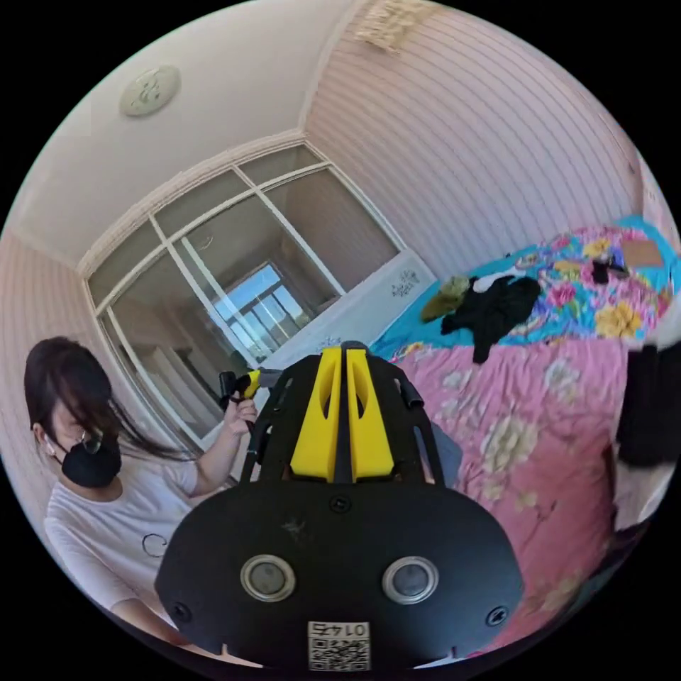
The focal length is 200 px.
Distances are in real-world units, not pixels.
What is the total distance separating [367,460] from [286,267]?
76.09 inches

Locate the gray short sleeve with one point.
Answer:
[447,450]

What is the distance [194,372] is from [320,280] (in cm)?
144.3

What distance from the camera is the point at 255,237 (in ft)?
5.366

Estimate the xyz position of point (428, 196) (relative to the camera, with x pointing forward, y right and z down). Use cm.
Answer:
(139.5, 79.3, -135.5)

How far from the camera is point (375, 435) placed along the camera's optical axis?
0.224 ft

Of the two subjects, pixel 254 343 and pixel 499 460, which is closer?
pixel 499 460

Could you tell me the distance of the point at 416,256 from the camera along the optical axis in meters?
1.905

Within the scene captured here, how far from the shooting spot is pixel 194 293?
1.459 m

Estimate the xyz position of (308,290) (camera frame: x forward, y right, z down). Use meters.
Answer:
(1.802, -0.300, -0.529)

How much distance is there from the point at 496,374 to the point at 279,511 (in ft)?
2.569

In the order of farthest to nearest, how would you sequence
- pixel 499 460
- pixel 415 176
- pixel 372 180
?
pixel 372 180, pixel 415 176, pixel 499 460

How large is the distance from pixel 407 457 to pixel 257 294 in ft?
6.110

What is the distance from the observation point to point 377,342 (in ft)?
5.467

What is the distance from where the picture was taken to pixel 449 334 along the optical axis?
3.375 feet

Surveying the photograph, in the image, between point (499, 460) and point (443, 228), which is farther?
point (443, 228)

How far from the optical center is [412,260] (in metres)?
1.884

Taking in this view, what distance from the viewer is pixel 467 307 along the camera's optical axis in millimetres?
1026
